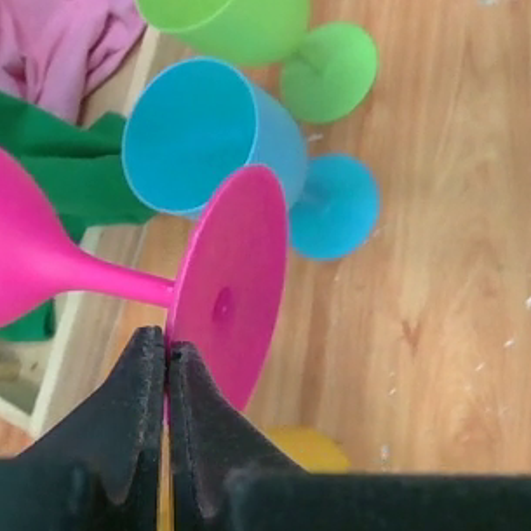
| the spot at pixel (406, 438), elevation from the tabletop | 0 centimeters |
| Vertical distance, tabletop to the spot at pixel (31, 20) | 4 centimeters |
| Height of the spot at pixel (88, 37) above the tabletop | 3 centimeters |
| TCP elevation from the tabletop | 31 centimeters |
